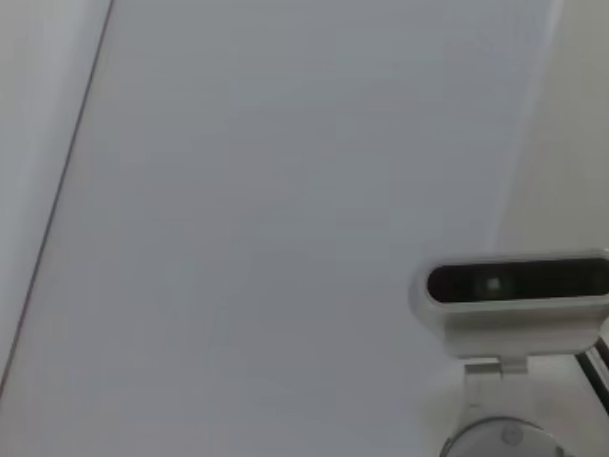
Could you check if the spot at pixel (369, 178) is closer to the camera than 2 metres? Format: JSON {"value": true}
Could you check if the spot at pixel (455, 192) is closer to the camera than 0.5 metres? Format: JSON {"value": false}
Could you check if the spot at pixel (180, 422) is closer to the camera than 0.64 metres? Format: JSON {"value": false}
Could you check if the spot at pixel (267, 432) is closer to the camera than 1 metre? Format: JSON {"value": true}
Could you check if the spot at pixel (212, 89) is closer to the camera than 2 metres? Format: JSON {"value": true}
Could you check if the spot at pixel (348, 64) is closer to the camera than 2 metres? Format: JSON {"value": true}
